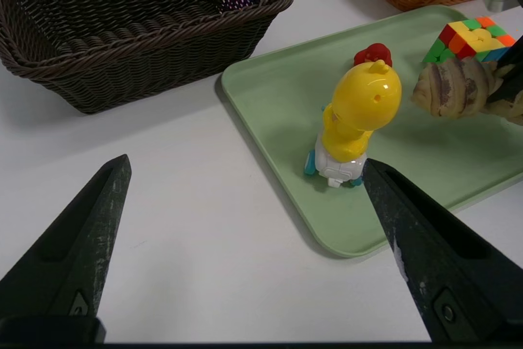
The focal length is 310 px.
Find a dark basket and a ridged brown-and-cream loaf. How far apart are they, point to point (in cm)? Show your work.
Dark basket: at (125, 44), depth ~ 27.9 cm
Ridged brown-and-cream loaf: at (454, 87), depth ~ 29.3 cm
Offset across the image ~ 30.9 cm
Depth offset = 29.3 - 27.9 = 1.4 cm
Total distance = sqrt(offset across the image**2 + depth offset**2) = sqrt(30.9**2 + 1.4**2) = 30.9 cm
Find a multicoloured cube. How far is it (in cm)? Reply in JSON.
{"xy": [469, 36], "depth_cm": 35.0}
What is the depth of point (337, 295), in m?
0.26
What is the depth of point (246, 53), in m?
0.39
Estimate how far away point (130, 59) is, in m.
0.30
